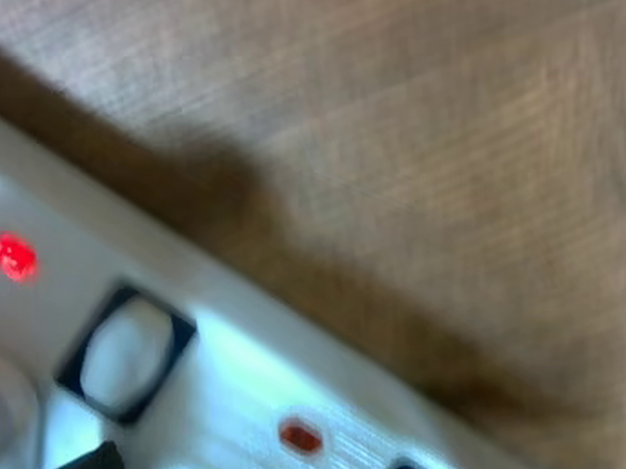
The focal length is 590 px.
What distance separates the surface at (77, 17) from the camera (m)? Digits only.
0.109
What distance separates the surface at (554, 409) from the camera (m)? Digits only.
0.105
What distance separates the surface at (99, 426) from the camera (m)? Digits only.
0.097
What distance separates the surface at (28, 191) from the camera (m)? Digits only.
0.101
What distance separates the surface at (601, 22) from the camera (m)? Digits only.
0.087
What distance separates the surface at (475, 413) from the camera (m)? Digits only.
0.109
